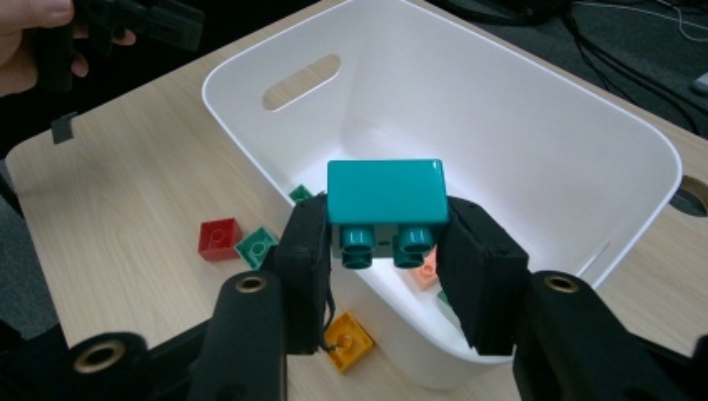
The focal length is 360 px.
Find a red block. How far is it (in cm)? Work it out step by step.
Position in the image: (219, 234)
Endpoints: (199, 239), (239, 239)
Size in the image = 239 − 199 = 40 px
Physical size ≈ 3.7 cm
Distance from the camera = focal length × physical size ÷ size in the image = 360 × 3.7 ÷ 40 = 33.3 cm
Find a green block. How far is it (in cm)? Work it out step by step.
Position in the image: (254, 246)
Endpoints: (244, 258), (271, 235)
Size in the image = √((271 − 244)² + (258 − 235)²) = 35 px
Physical size ≈ 3.1 cm
Distance from the camera = focal length × physical size ÷ size in the image = 360 × 3.1 ÷ 35 = 31.9 cm
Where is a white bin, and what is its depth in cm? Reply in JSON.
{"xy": [568, 169], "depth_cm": 25.5}
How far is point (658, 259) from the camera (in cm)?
31.2
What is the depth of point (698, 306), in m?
0.289
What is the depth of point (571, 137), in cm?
24.1
